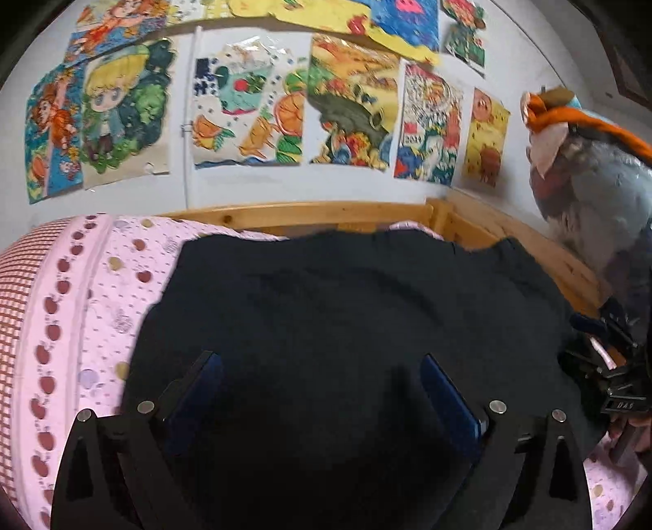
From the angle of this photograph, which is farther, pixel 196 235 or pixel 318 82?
pixel 318 82

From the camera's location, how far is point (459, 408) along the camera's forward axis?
0.07 meters

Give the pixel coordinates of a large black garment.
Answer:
(358, 309)

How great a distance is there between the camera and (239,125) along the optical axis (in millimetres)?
493

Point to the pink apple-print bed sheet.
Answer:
(96, 294)

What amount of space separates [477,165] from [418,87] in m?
0.40

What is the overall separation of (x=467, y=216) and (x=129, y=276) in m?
0.81

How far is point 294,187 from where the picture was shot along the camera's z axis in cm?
61.9

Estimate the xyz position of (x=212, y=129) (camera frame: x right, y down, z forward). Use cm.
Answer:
(-25.3, -31.2, 47.5)

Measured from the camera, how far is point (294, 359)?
0.13m

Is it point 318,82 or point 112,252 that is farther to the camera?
point 318,82

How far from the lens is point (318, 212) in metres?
0.60

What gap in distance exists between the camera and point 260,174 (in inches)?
22.49

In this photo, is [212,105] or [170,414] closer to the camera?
[170,414]

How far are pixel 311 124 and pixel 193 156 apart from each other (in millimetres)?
292

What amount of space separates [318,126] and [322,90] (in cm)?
9.7

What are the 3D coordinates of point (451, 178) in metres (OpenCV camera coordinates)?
(0.442, -0.311, 0.780)

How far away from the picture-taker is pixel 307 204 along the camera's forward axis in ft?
1.93

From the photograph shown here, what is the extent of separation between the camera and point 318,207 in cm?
59.7
